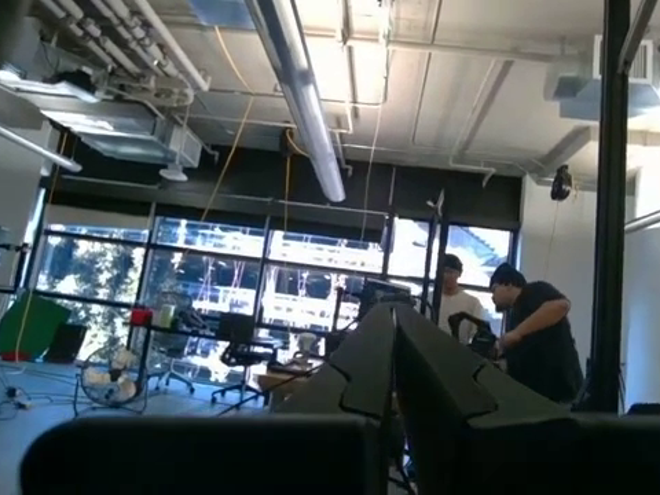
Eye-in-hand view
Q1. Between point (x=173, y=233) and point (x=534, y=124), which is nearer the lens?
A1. The nearer one is point (x=534, y=124).

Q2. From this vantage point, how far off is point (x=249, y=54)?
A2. 3.57 m.

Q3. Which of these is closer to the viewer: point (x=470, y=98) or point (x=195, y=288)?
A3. Point (x=470, y=98) is closer.

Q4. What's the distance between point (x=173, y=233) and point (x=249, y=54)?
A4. Best guess: 2.40 m.

